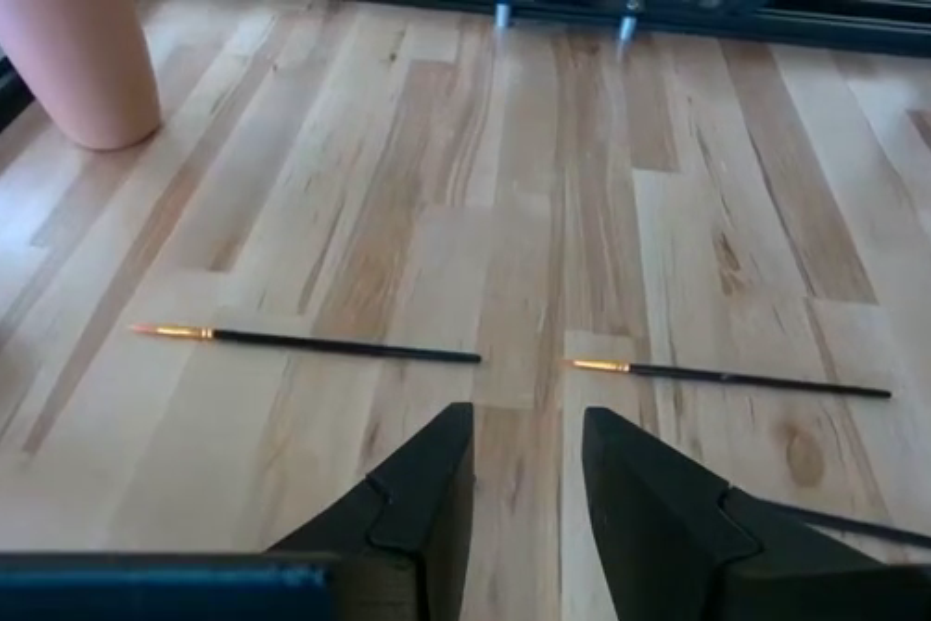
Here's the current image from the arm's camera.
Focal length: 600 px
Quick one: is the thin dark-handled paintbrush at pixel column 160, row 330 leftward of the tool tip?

Yes

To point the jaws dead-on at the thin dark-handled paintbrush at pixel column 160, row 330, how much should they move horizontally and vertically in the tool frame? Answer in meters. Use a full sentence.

To center the thin dark-handled paintbrush at pixel column 160, row 330 on the tool axis, the gripper moves 0.167 meters left and 0.041 meters down.

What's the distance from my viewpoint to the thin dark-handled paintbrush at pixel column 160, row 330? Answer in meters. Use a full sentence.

The z-distance from the camera to the thin dark-handled paintbrush at pixel column 160, row 330 is 0.293 meters.

